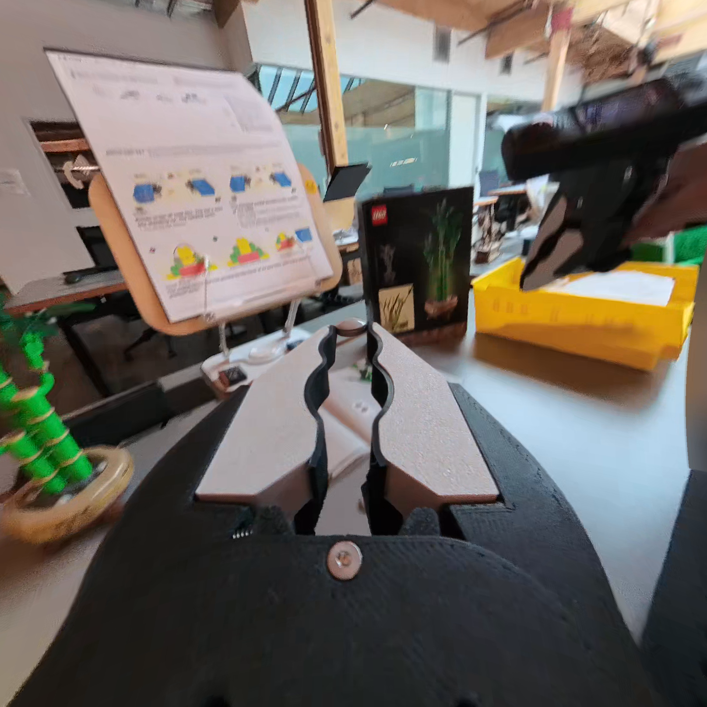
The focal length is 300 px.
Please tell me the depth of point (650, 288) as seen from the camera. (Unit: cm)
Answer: 48.1
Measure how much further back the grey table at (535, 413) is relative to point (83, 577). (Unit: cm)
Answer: 11.6
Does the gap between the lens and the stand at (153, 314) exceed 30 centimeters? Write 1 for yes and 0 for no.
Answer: 1
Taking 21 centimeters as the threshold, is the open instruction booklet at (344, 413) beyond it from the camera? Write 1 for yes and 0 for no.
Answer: 1
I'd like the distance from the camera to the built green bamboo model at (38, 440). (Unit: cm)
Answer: 27.6
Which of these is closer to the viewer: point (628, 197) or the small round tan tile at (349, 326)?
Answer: small round tan tile at (349, 326)
